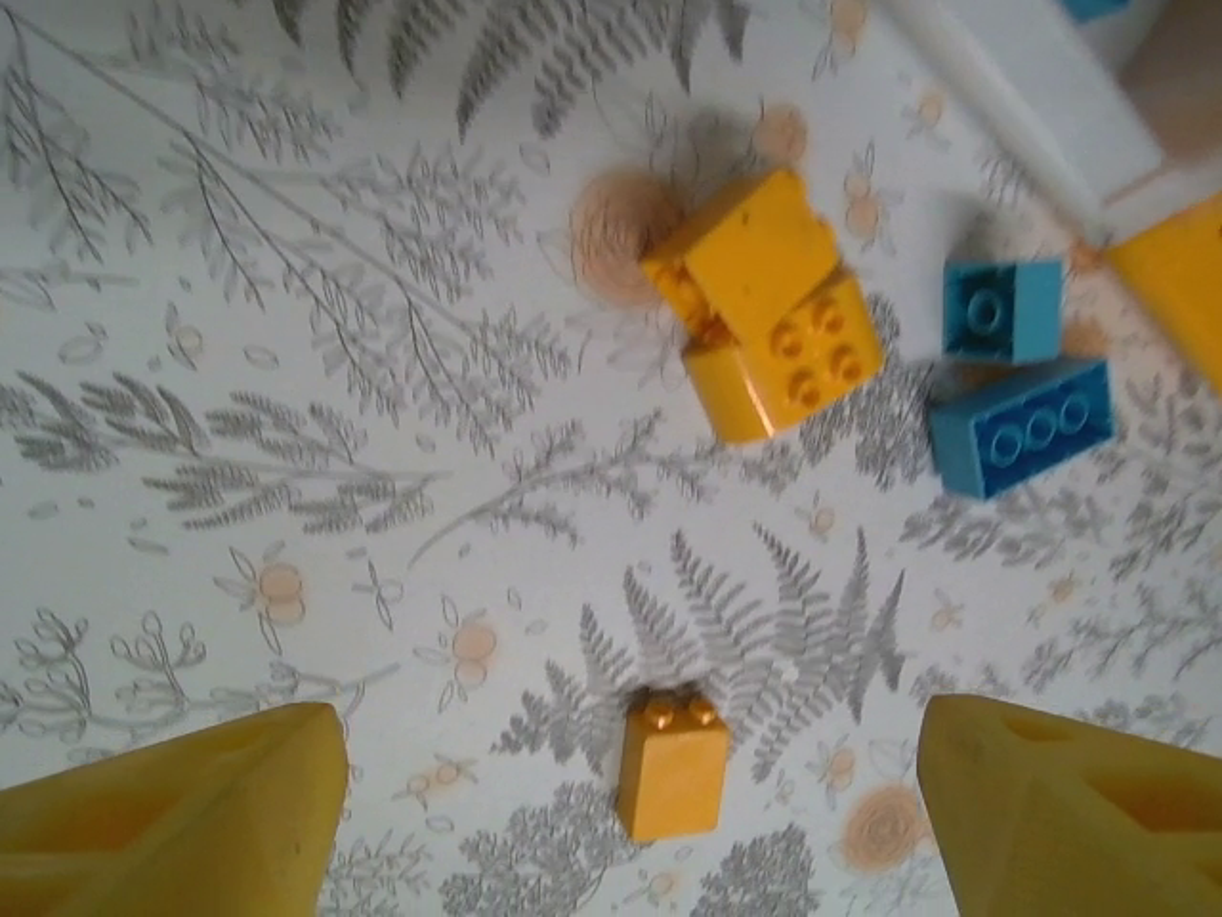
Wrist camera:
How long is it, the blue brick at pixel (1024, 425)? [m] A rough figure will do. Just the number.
0.07
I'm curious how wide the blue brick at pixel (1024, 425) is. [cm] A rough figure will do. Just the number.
3
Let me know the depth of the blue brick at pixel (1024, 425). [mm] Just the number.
255
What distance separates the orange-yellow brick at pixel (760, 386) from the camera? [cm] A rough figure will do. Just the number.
22
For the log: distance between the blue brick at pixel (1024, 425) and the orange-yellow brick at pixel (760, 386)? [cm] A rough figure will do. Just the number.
10
